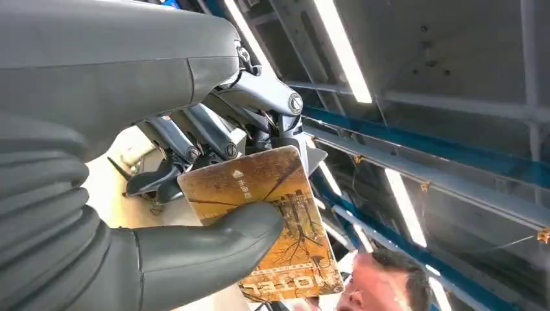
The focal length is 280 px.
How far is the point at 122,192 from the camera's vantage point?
99.6 cm

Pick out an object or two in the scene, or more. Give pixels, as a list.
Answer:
- yellow-brown card (299, 236)
